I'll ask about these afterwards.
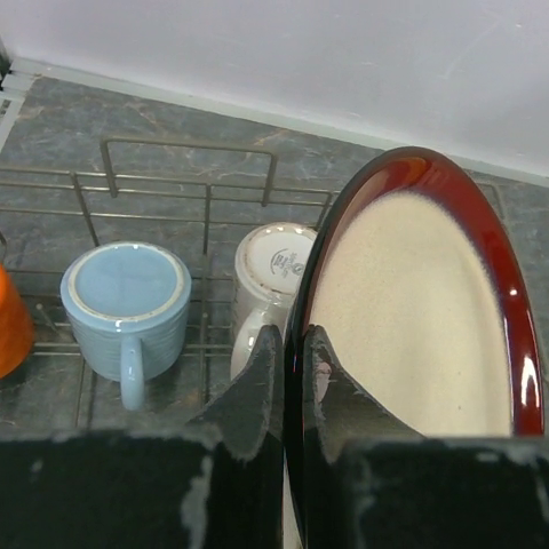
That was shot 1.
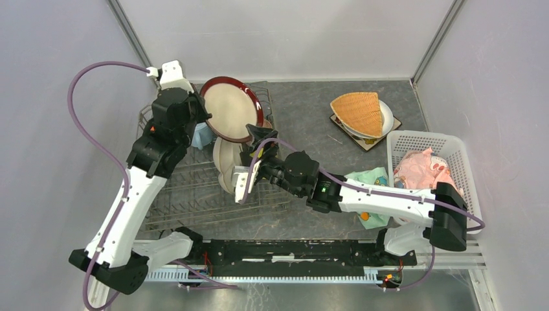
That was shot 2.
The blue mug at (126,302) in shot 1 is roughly eleven centimetres across.
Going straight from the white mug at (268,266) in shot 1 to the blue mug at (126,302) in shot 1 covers twelve centimetres.
